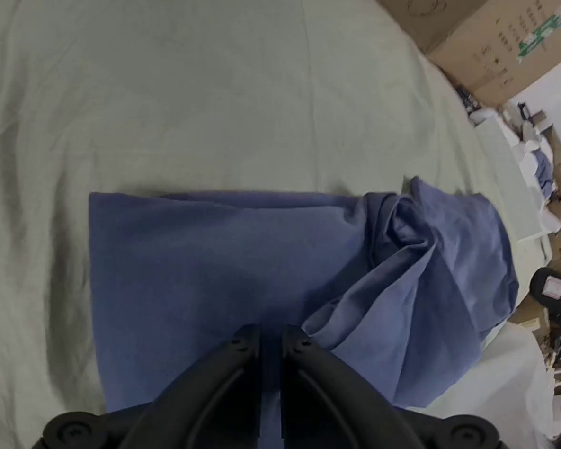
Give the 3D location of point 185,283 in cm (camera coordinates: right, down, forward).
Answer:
(-4.3, 2.7, 11.6)

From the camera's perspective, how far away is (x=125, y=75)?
156mm

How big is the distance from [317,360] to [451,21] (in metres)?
0.78

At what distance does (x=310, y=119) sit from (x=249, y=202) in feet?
0.36

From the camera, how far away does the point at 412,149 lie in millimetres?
289

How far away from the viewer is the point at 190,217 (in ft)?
0.41

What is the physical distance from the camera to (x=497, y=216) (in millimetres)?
275

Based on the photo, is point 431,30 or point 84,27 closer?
point 84,27

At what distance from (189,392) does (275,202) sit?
120 millimetres

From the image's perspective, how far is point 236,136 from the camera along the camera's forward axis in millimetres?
181

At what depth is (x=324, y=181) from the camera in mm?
202

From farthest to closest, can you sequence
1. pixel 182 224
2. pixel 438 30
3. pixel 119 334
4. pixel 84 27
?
1. pixel 438 30
2. pixel 84 27
3. pixel 182 224
4. pixel 119 334

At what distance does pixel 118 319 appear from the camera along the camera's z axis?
0.10 m

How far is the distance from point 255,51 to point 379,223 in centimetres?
19.8

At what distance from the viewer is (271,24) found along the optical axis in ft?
0.85

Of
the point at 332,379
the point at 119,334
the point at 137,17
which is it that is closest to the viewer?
the point at 332,379

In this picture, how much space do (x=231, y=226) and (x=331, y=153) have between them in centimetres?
12.4

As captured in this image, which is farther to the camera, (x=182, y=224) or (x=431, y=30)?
(x=431, y=30)

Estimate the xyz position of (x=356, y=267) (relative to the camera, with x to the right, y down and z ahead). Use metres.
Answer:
(0.046, 0.026, 0.158)

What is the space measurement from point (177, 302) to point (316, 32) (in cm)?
36.1

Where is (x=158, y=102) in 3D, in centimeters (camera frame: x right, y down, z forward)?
(-8.4, -8.4, 16.2)

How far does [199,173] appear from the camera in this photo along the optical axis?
15.9cm
